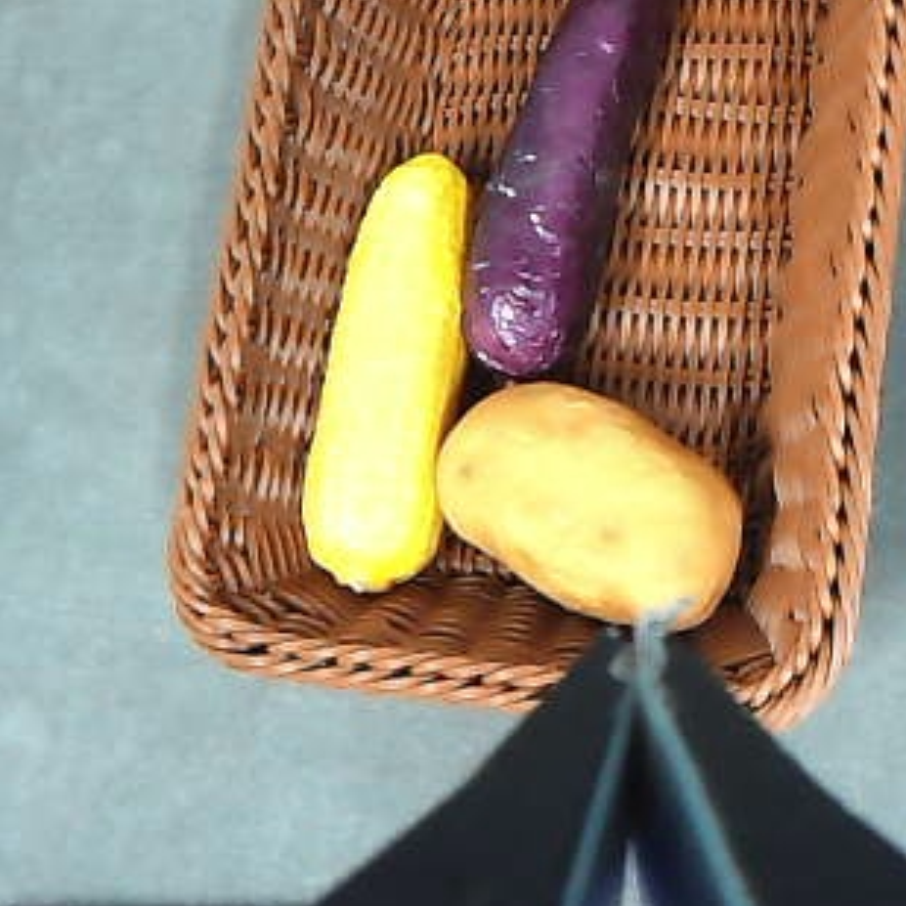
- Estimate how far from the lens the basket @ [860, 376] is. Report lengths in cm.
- 35.0 cm.
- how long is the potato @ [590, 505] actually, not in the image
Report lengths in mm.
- Probably 88 mm.
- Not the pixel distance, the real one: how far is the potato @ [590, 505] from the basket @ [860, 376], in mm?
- That's roughly 79 mm.
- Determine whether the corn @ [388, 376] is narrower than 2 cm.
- Nope
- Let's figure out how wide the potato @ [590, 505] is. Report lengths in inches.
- Maybe 2.2 in.
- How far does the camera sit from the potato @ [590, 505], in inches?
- About 13.6 in from the camera.
